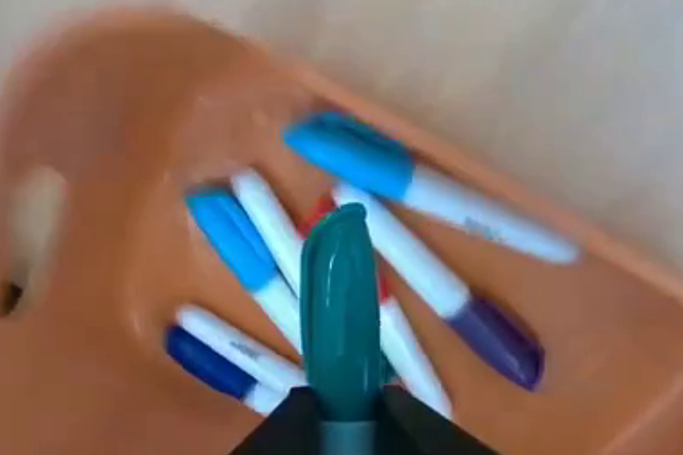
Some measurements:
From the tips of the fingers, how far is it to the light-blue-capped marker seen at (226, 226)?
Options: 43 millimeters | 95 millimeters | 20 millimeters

95 millimeters

